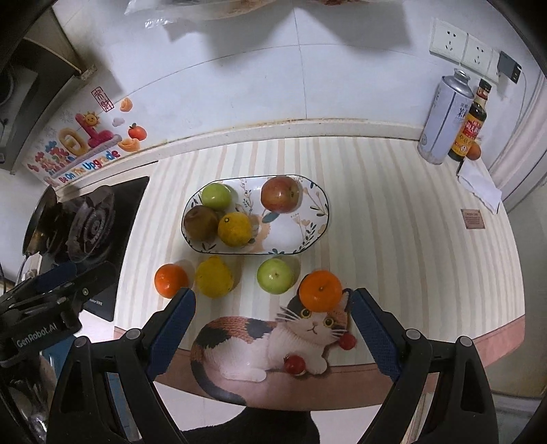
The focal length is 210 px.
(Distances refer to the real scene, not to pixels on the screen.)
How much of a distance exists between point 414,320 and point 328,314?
154 mm

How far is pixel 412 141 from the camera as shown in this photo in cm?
41.7

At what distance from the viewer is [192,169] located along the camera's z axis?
48.8 centimetres

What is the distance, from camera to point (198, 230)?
342mm

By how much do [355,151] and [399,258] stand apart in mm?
253

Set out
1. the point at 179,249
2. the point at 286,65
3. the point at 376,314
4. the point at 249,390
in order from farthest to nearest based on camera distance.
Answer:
the point at 179,249, the point at 286,65, the point at 249,390, the point at 376,314

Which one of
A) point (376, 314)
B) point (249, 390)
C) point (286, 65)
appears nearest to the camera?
point (376, 314)

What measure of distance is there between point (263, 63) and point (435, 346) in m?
0.449

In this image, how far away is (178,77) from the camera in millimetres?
318

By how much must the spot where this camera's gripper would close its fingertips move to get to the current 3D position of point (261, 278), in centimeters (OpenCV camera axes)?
(-1.7, 3.0, 16.8)

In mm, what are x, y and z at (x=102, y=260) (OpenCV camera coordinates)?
(-447, 74, 420)

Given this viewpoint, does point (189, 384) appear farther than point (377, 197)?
No

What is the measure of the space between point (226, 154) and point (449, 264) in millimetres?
548

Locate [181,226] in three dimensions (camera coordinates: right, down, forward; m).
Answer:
(-0.176, -0.011, 0.384)

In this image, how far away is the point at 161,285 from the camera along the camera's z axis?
0.322m

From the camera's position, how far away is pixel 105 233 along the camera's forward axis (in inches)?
17.20

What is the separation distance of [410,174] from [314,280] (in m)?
0.326

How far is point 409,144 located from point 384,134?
74mm

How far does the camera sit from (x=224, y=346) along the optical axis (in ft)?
1.012

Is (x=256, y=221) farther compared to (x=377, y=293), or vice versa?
(x=256, y=221)

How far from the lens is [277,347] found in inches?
11.67

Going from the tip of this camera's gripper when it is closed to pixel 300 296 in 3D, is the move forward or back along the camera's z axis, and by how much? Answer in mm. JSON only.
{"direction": "forward", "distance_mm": 167}

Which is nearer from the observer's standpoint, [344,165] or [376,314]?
[376,314]

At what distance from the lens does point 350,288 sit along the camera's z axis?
0.316 m

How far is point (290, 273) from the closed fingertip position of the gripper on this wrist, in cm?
17.3

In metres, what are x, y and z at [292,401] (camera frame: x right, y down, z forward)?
(0.032, 0.268, 0.252)

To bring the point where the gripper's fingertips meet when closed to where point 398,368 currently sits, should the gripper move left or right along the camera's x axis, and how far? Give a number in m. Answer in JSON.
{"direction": "right", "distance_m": 0.045}
